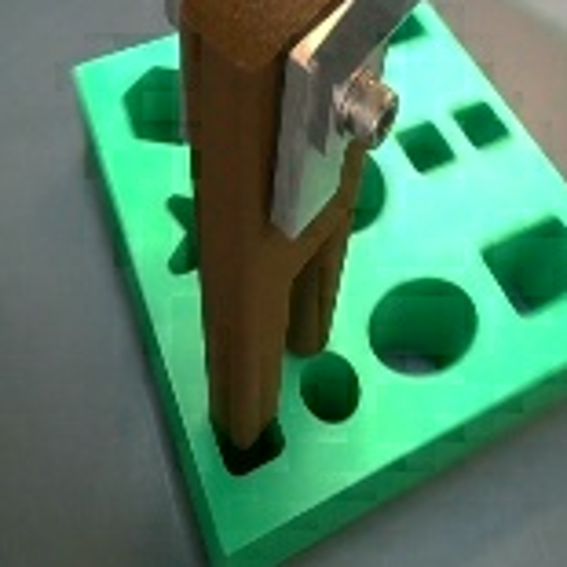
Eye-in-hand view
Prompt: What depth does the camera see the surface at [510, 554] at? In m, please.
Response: 0.287 metres

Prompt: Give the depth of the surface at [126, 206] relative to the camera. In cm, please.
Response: 28.8 centimetres

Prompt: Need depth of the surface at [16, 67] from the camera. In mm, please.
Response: 393 millimetres

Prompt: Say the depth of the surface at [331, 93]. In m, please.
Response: 0.110 metres

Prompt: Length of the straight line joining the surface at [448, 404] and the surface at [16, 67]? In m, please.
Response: 0.335 metres

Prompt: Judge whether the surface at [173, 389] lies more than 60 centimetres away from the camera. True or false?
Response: False

